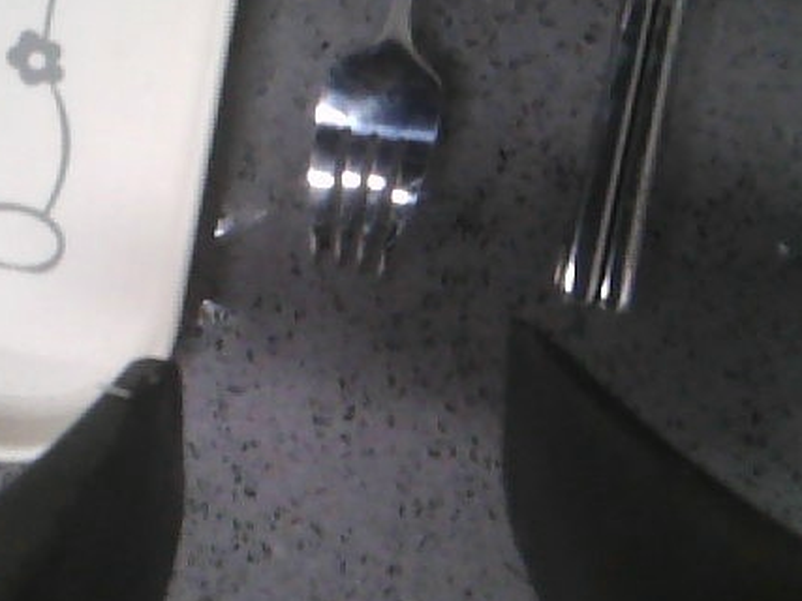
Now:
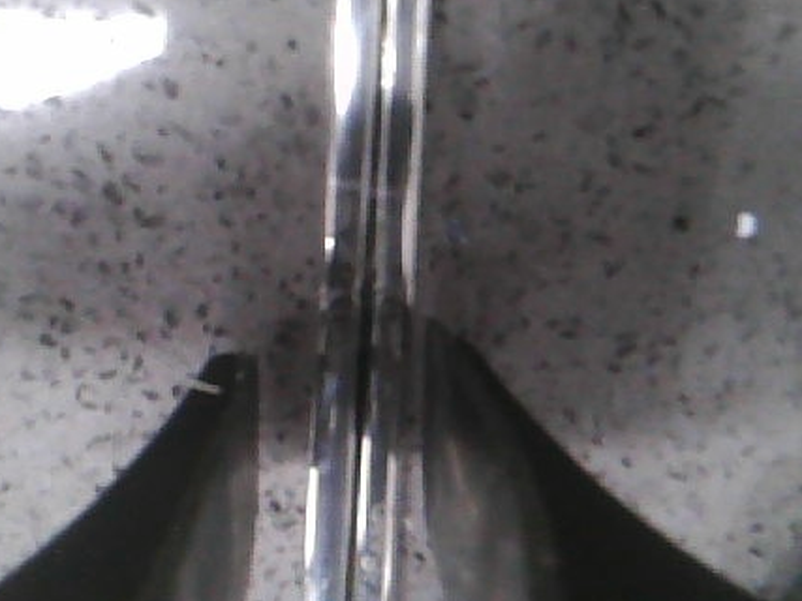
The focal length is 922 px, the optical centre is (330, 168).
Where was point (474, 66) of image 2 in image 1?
out of view
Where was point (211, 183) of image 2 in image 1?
out of view
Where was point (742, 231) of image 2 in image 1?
out of view
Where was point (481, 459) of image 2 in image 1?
on the gripper
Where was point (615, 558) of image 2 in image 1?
on the gripper
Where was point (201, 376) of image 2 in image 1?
on the gripper
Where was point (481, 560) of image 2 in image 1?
on the gripper
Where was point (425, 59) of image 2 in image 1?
out of view
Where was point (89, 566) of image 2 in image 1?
on the gripper
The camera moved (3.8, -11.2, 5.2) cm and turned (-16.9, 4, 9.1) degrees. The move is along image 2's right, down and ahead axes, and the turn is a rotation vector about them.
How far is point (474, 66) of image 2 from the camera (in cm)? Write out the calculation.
Same point in image 1: out of view, so can't triangulate
Estimated depth: about 11.3 cm
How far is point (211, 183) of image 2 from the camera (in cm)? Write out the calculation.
Same point in image 1: out of view, so can't triangulate
Estimated depth: about 11.6 cm
